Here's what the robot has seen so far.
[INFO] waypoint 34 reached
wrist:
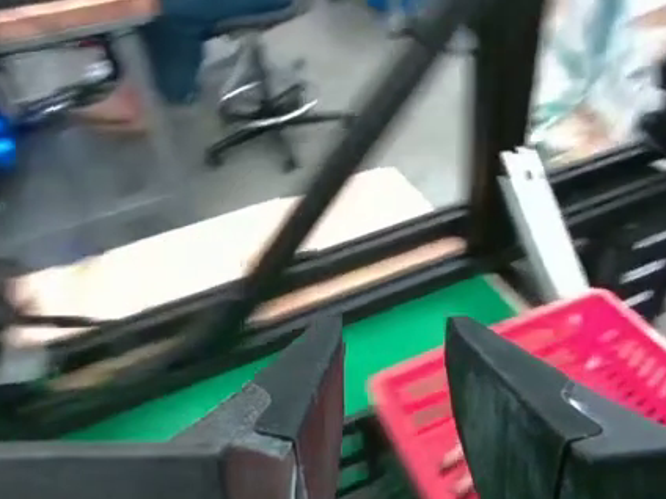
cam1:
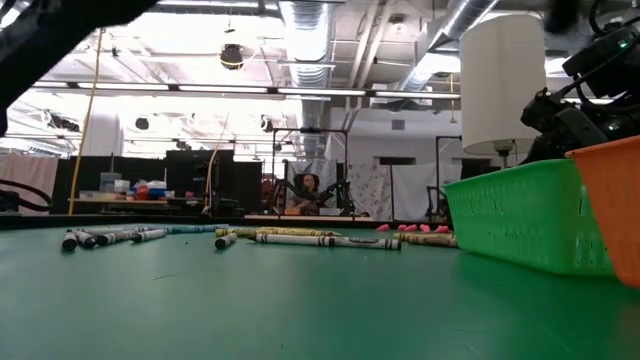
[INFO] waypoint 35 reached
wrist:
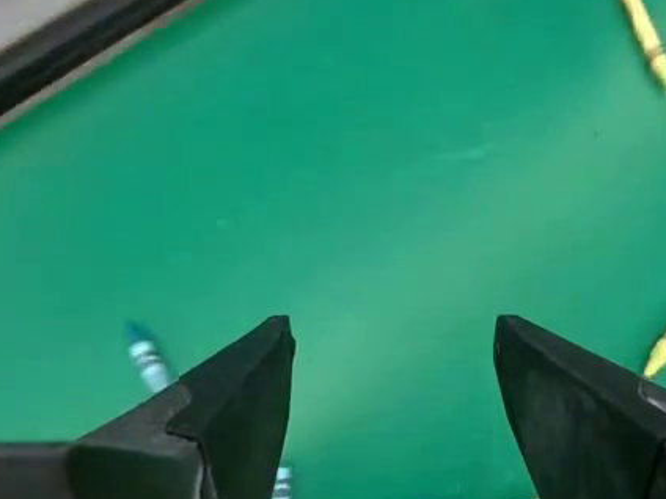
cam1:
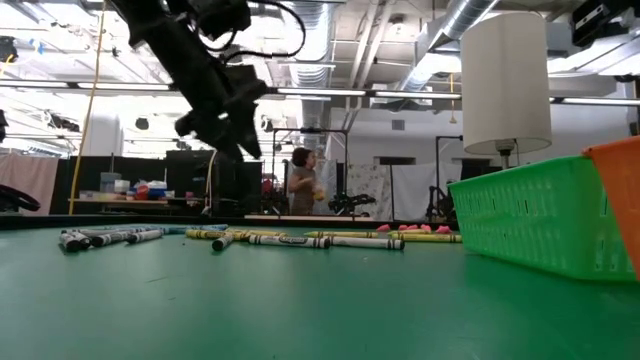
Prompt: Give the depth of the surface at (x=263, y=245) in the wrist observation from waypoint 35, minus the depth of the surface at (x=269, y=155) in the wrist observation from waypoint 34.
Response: -181 centimeters.

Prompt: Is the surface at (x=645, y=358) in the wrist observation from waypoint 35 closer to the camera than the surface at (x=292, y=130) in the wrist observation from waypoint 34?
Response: Yes.

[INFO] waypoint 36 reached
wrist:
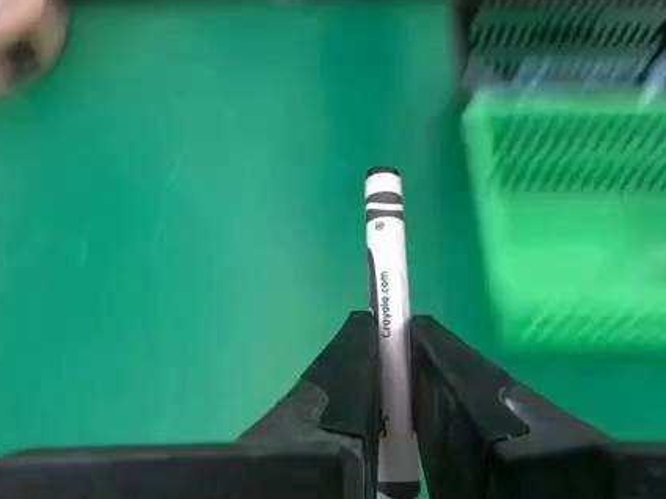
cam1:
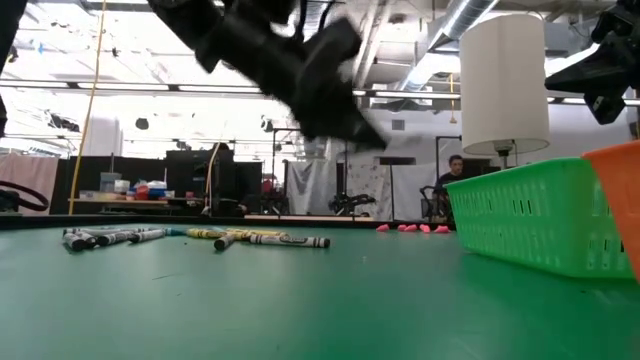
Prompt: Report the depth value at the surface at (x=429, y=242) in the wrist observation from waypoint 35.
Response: Approx. 25 centimeters.

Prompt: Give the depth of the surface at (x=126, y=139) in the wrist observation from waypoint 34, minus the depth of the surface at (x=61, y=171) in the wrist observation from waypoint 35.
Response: 178 centimeters.

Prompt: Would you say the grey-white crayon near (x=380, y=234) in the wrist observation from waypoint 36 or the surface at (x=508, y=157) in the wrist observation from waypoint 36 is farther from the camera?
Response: The surface at (x=508, y=157) in the wrist observation from waypoint 36.

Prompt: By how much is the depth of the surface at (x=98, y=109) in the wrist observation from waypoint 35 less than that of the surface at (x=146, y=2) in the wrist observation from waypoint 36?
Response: 13 centimeters.

